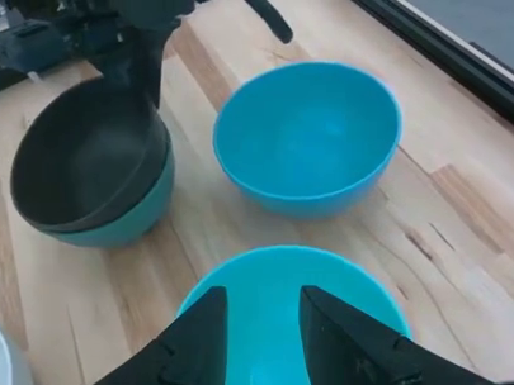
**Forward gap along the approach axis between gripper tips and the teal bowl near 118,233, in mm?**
217

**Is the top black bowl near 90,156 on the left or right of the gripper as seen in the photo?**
left

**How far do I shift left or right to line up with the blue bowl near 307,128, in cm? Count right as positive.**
7.1

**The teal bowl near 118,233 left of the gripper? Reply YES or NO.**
YES

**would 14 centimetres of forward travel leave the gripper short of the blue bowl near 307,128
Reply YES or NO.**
YES

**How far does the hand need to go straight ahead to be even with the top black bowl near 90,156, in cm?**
30.2

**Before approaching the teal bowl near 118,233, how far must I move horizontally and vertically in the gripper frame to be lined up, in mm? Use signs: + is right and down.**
-96, 65

